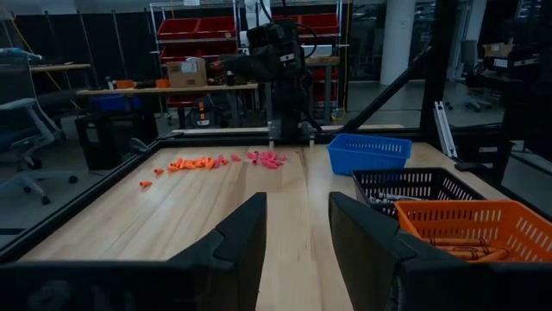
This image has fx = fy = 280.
Operator: Please tell me whether the point at (121, 41) or the point at (196, 94) is farther from the camera.
Robot: the point at (121, 41)
Operator: What's the camera depth reading for the point at (159, 253), in metres? A rough figure will do.
Robot: around 0.4 m
Operator: Tell me the distance from the camera to the point at (243, 58). Give it in metres. A rough figure will do.
Robot: around 0.5 m
Operator: How far is the point at (368, 38) to the point at (159, 253), in metres? A rough figure will do.
Robot: around 5.4 m
Operator: Which is nearer in depth, the point at (368, 38) or the point at (500, 260)?
Robot: the point at (500, 260)
Operator: depth from camera for the point at (80, 15)
Give it in metres. A rough figure will do.
Robot: around 4.0 m
